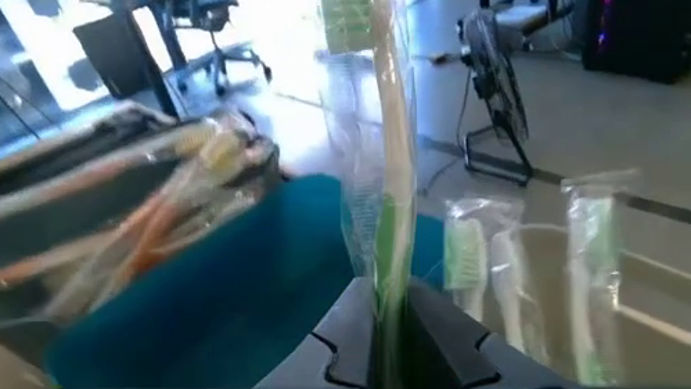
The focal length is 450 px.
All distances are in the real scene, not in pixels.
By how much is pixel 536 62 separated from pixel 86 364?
285.7cm

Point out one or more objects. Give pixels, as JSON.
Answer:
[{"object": "wrapped green toothbrush", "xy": [380, 132]}]

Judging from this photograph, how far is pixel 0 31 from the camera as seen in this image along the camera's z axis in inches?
111.38

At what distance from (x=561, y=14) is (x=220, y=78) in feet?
7.459

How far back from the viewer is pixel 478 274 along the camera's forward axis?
17.5cm

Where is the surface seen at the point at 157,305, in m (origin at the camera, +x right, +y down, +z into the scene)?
(-0.105, 0.062, 0.248)

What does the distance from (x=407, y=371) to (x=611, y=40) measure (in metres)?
2.712

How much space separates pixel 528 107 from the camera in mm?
2227

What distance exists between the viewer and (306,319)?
0.927 feet

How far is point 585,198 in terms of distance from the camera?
185 millimetres

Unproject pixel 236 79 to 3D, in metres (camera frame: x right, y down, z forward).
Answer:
(-0.787, -0.826, 3.283)

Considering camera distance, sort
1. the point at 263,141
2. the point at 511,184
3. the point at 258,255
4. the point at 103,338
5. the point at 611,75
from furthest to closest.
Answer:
the point at 611,75, the point at 511,184, the point at 263,141, the point at 258,255, the point at 103,338

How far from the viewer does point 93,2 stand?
214.1 cm

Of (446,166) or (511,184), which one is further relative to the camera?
(446,166)

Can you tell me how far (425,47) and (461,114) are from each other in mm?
1023

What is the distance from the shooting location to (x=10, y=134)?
3.048 meters

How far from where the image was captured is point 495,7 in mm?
3157

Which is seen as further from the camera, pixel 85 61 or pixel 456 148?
pixel 85 61
